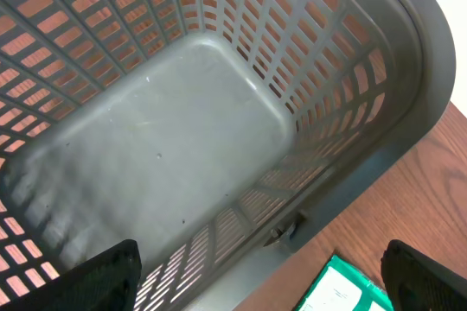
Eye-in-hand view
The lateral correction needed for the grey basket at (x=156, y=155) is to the left.
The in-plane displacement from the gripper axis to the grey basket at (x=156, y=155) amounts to 150 mm left and 105 mm down.
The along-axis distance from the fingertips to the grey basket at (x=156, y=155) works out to 290 mm.
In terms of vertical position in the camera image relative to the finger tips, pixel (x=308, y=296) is further down.
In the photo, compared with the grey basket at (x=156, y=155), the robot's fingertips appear lower.
